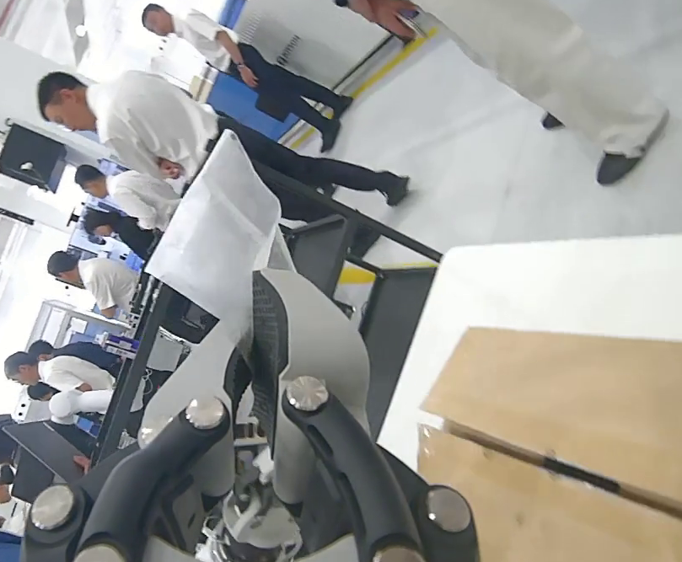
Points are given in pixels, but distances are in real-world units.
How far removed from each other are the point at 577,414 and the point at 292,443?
347 millimetres

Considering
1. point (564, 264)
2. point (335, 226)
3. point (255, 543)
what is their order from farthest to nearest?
point (335, 226)
point (564, 264)
point (255, 543)

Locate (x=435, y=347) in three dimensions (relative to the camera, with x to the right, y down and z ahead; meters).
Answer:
(0.170, 0.130, 0.795)

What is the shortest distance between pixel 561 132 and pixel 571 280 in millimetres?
1101

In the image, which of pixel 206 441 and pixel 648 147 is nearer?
pixel 206 441

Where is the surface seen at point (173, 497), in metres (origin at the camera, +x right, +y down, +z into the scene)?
(-0.030, 0.039, 0.068)

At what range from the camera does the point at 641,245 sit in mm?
544

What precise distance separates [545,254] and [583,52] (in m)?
0.71

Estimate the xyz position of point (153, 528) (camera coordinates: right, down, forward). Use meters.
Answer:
(-0.031, 0.041, 0.062)

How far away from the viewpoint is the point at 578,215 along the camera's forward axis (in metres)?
1.32

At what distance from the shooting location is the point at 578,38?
1.03 meters

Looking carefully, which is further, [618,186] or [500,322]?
[618,186]

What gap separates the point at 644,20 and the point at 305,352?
181.7 centimetres

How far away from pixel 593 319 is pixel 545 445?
269 millimetres

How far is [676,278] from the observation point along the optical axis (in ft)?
1.64

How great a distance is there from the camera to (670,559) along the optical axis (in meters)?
0.28

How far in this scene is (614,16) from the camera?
4.861ft

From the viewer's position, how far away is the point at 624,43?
140.3 centimetres

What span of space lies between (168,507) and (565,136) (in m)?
1.69

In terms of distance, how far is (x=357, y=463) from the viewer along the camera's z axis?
7.1 cm

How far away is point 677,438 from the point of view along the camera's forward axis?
29.7 cm

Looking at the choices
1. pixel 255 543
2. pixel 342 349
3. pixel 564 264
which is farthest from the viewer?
pixel 564 264
